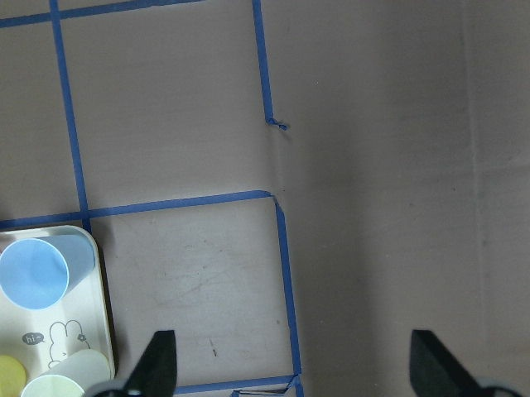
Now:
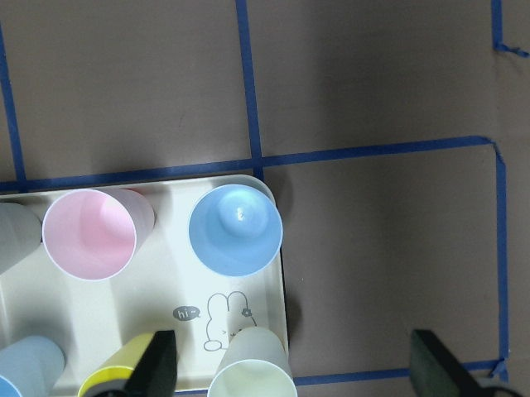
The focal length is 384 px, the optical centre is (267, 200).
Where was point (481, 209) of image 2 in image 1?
[267, 249]
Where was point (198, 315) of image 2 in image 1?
[42, 340]
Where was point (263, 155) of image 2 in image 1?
[89, 208]
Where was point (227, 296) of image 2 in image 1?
[65, 324]
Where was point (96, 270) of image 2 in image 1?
out of view
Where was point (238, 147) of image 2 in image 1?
[68, 202]
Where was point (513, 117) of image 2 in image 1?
[286, 175]
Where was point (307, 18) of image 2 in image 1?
[117, 101]
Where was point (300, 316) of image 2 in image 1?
[126, 340]
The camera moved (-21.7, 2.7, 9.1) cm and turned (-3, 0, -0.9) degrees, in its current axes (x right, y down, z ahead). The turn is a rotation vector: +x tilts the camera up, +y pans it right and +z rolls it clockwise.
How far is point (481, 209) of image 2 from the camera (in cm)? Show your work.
Match in image 1: (267, 249)
Lens distortion: small
Without the rotation = (267, 249) rotated by (3, 0, 0.9) degrees = (266, 229)
Parallax in x = 266 - 481 = -215 px
Pixels from centre = 266 - 267 = -1 px
Depth = (focal length × move right - pixels from centre × move ahead) / parallax = (384 × (-21.7) - (-1) × 9.1) / (-215) = (-8332.8 - (-9.1)) / (-215) = -8323.7 / (-215) = 38.7 cm
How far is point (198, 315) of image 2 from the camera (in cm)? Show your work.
Match in image 1: (42, 340)
Lens distortion: small
Without the rotation = (42, 340) rotated by (3, 0, 0.9) degrees = (44, 314)
Parallax in x = 44 - 198 = -154 px
Pixels from centre = 44 - 267 = -223 px
Depth = (focal length × move right - pixels from centre × move ahead) / parallax = (384 × (-21.7) - (-223) × 9.1) / (-154) = (-8332.8 - (-2029.3)) / (-154) = -6303.5 / (-154) = 40.9 cm
